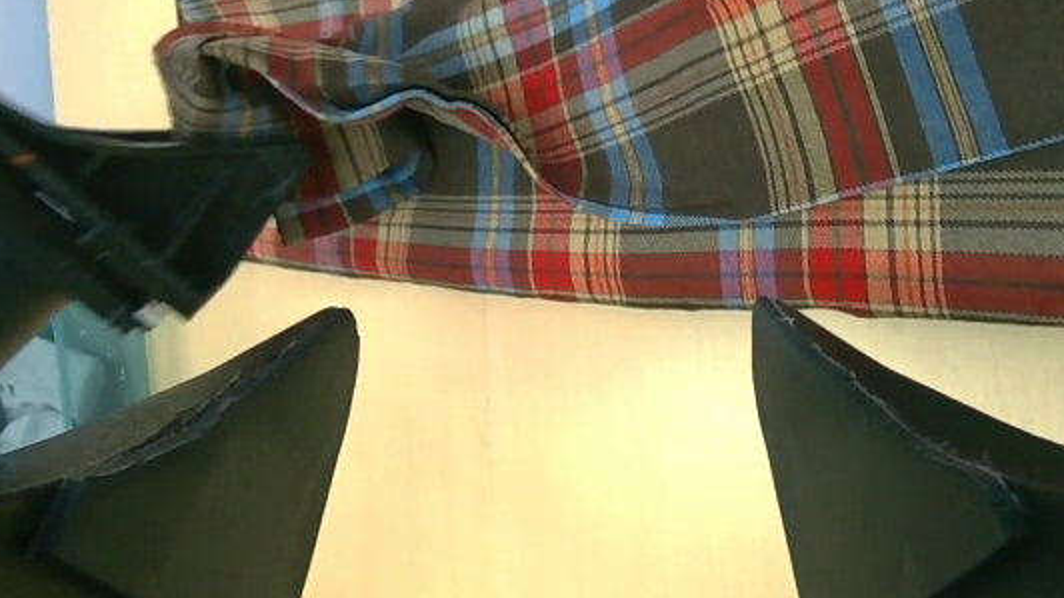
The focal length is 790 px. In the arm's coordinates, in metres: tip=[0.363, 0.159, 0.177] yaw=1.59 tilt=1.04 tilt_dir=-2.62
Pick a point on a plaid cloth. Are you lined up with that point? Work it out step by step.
Plaid cloth: at (623, 19)
Going straight down, the gripper lands at: (830, 270)
Gap right in the image ≈ -0.075 m
Gap up in the image ≈ 0.091 m
Image right, in the arm's axes = (cos(yaw), sin(yaw)) = (cos(1.59), sin(1.59)) = (-0.019, 1.000)
Image up, in the arm's axes = (-sin(yaw), cos(yaw)) = (-1.000, -0.019)
Move = gap right × image right + gap up × image up = -0.075 × (-0.019, 1.000) + 0.091 × (-1.000, -0.019) = (-0.090, -0.077) m
New position = tip + move = (0.363, 0.159) + (-0.090, -0.077) = (0.273, 0.082) m
Length of the move = √((-0.090)² + (-0.077)²) = 0.118 m
Lined up (within 0.02 m)? 0.118 ≥ 0.02, so no
